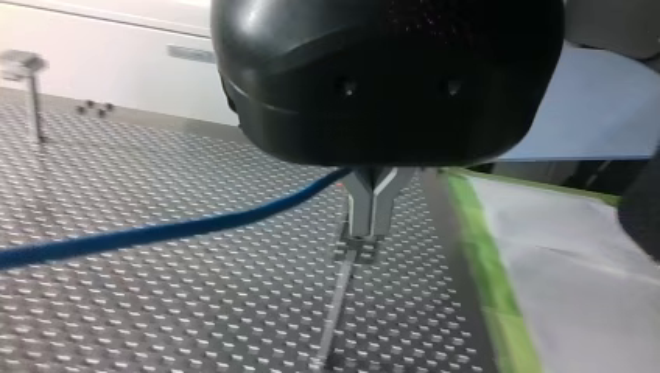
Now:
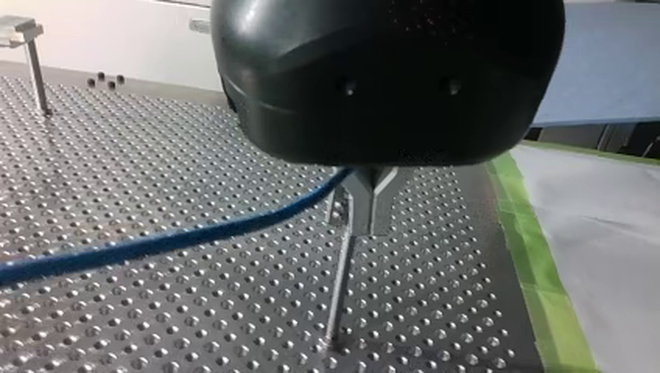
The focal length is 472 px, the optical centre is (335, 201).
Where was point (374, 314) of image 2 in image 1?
[360, 336]
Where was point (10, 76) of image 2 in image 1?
[2, 102]
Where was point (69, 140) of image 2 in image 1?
[65, 169]
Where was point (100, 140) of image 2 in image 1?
[95, 170]
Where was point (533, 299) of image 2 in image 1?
[495, 321]
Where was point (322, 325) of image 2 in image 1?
[315, 346]
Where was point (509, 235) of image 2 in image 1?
[473, 263]
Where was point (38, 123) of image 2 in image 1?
[33, 151]
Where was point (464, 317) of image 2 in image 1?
[439, 338]
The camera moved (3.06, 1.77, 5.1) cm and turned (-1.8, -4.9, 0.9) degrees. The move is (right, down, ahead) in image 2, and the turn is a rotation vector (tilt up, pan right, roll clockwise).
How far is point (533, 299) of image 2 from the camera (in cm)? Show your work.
Same point in image 1: (495, 321)
Lens distortion: small
Without the rotation = (495, 321) rotated by (1.8, 4.9, -0.9) degrees = (542, 306)
Shift in x = 542 - 533 = 9 px, too small to triangulate
Depth by eye ≈ 40.1 cm
